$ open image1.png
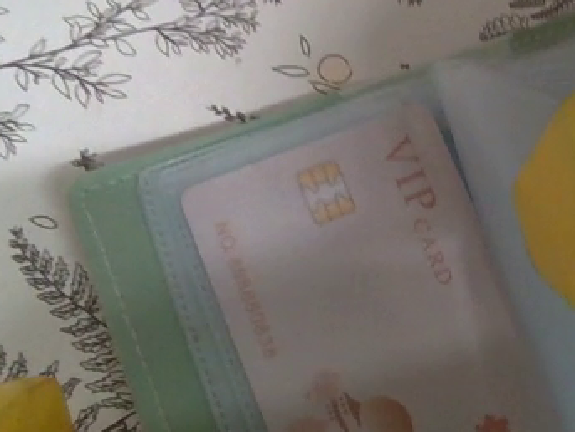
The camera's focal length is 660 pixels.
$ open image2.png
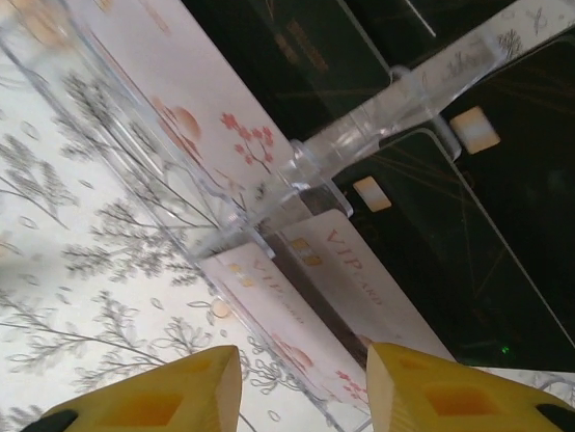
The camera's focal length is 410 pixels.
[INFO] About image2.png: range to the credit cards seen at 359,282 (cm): 13
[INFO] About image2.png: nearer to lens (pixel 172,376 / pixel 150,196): pixel 172,376
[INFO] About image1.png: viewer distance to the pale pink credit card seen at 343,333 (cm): 13
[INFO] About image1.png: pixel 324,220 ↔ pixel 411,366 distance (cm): 3
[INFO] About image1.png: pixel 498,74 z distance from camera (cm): 13
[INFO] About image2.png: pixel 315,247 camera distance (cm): 13
